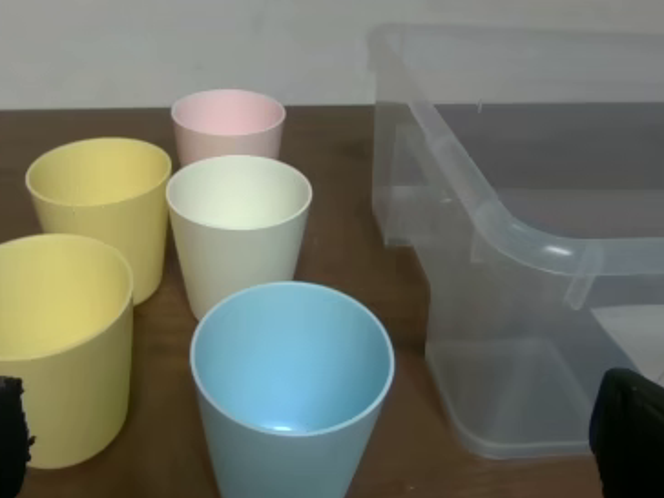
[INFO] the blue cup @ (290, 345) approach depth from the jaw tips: 0.139 metres
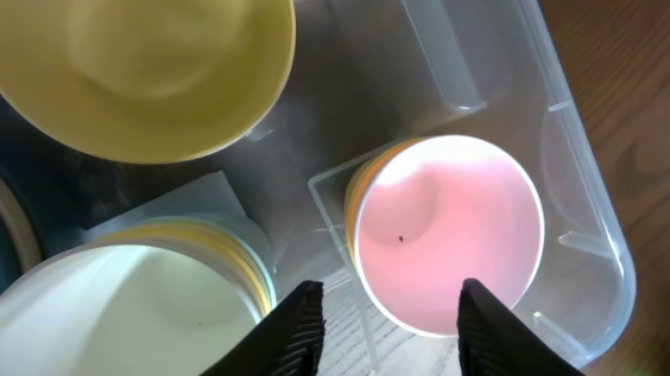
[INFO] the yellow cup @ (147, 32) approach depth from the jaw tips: 0.144 metres
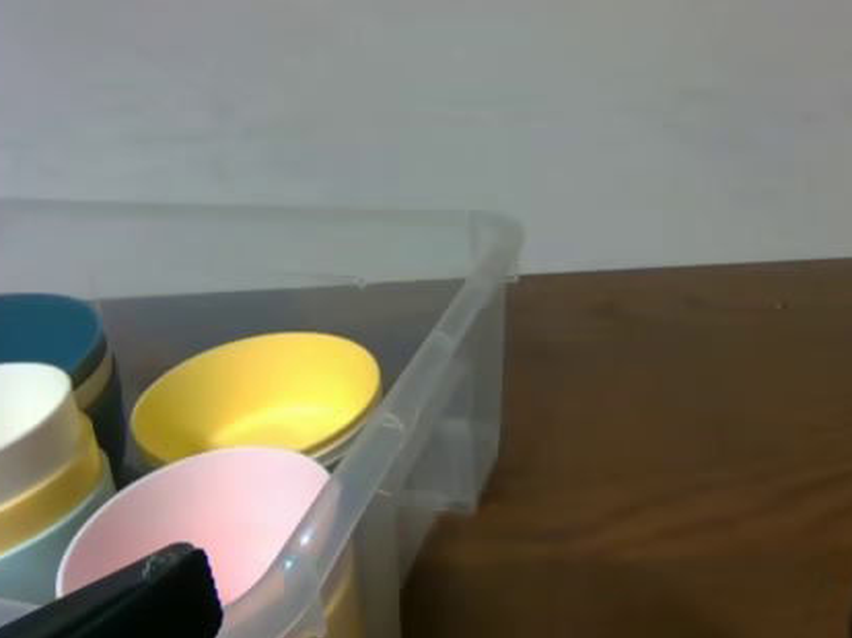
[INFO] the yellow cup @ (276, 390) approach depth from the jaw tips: 0.246 metres
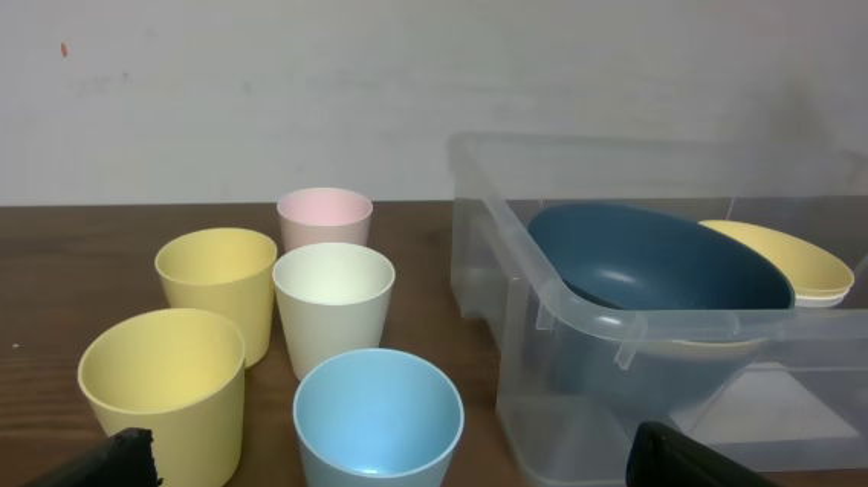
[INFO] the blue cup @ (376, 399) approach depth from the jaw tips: 0.139 metres
